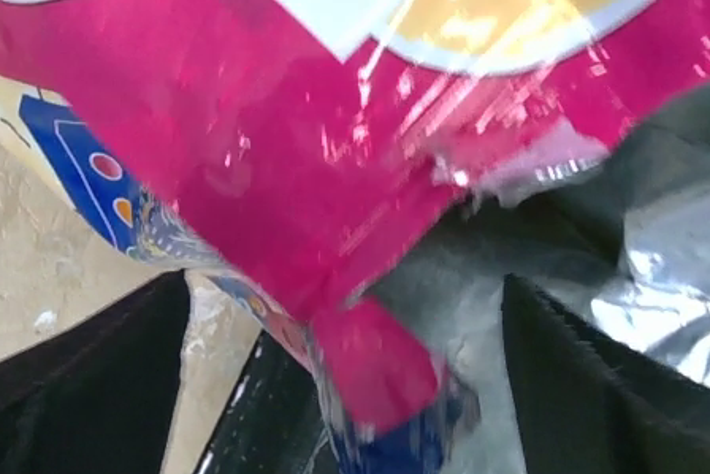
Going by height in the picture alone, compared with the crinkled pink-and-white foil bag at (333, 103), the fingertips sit lower.
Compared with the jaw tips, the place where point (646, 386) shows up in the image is lower.
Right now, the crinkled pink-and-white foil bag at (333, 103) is 6.7 cm from the gripper tips.
